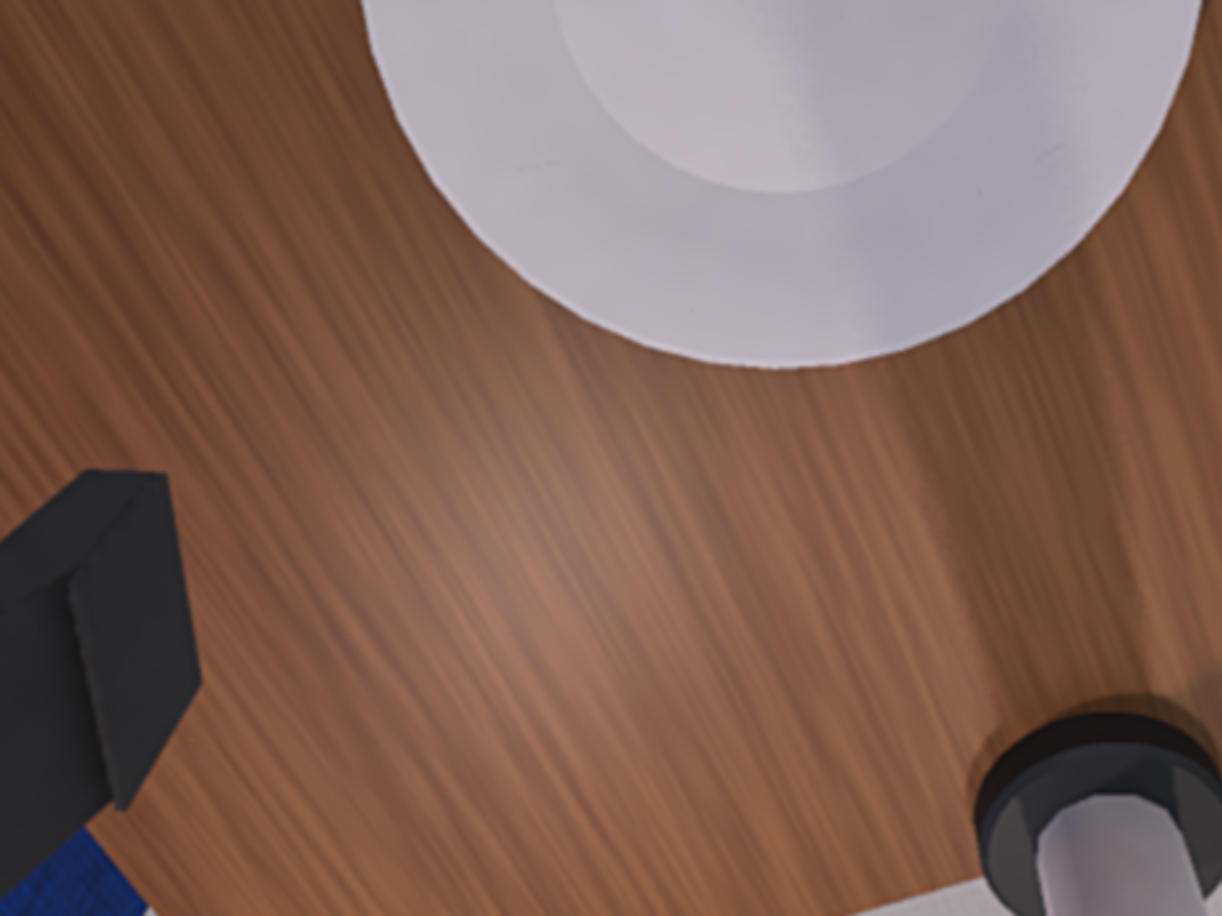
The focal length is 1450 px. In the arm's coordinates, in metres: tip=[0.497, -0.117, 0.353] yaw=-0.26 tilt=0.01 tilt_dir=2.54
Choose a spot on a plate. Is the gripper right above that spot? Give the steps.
Plate: pixel (781, 48)
Going straight down, the gripper lands at: (782, 19)
Offset right in the image ≈ 0.000 m
Offset up in the image ≈ -0.007 m
Image right, in the arm's axes = (cos(yaw), sin(yaw)) = (cos(-0.26), sin(-0.26)) = (0.966, -0.257)
Image up, in the arm's axes = (-sin(yaw), cos(yaw)) = (0.257, 0.966)
Move = offset right · image right + offset up · image up = 0.000 · (0.966, -0.257) + (-0.007) · (0.257, 0.966) = (-0.002, -0.007) m
Target = tip + move = (0.497, -0.117) + (-0.002, -0.007) = (0.495, -0.124) m
Distance to move = √((-0.002)² + (-0.007)²) = 0.007 m
Lined up (within 0.02 m)? 0.007 < 0.02, so yes
